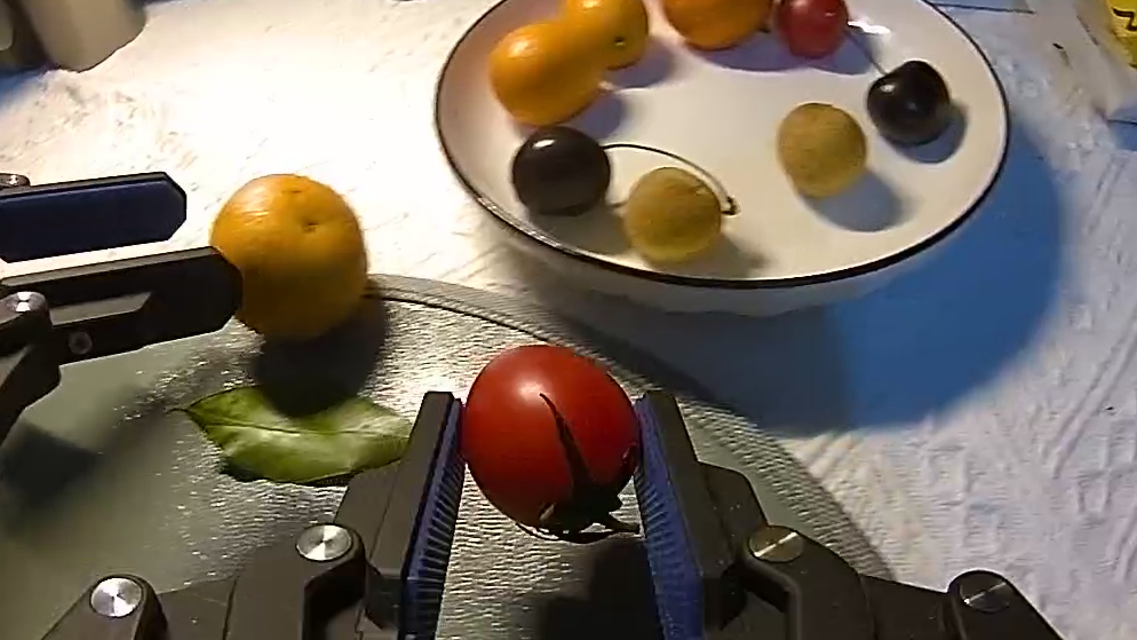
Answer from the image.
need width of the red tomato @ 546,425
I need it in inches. Around 1.1 inches
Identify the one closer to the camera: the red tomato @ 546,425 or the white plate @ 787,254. The red tomato
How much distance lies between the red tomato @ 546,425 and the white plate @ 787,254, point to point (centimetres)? Around 10.5 centimetres
